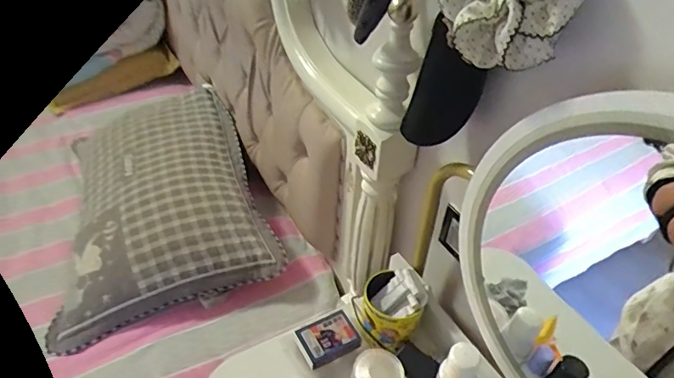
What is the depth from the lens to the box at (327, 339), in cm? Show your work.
Edges: (301, 352), (354, 326)
Real size parallel to the image plane ≈ 8.5 cm
Size in the image = sqrt((354 - 301)^2 + (352 - 326)^2) = 59 px
Focal length ≈ 490 px
Distance = focal length * real size / size in the image = 490 * 8.5 / 59 = 70.6 cm
